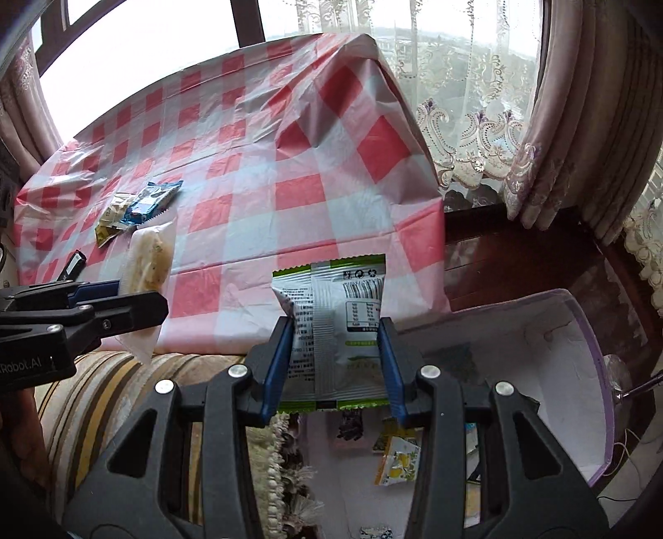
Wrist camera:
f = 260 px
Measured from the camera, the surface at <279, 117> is 365 mm away.
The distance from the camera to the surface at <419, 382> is 73 mm.
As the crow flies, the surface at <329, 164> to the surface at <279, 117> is 152 mm.
